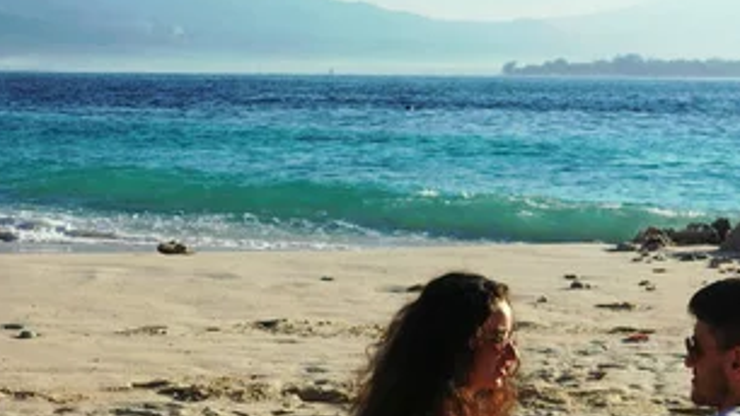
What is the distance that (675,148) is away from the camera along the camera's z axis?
101ft

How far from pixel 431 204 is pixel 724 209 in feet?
13.7

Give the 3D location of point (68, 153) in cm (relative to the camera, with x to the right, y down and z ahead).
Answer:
(-560, -101, 2633)

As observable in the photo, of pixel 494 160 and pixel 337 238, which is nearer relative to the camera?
pixel 337 238

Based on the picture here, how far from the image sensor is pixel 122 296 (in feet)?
31.8

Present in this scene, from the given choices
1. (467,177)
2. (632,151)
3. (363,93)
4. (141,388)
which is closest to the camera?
(141,388)

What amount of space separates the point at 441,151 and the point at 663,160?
440 centimetres

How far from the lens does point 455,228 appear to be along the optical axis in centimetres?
1714

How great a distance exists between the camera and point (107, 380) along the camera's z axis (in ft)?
23.1

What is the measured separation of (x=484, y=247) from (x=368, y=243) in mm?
2312

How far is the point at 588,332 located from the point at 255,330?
201cm

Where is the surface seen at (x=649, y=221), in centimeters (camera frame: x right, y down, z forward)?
(349, 17, 1773)

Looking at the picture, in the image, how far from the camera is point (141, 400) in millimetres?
6603

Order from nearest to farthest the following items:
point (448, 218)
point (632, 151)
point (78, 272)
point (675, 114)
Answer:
point (78, 272)
point (448, 218)
point (632, 151)
point (675, 114)

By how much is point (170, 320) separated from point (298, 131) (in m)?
25.5

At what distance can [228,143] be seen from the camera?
1178 inches

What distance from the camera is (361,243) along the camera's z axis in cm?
1557

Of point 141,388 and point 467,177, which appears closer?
point 141,388

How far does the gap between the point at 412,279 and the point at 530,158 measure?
16546 mm

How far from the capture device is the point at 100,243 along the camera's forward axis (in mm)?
14516

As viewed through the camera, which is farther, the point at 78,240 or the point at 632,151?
the point at 632,151

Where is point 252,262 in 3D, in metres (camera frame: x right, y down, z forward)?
(-0.96, 0.45, 11.58)

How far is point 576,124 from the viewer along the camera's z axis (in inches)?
1640
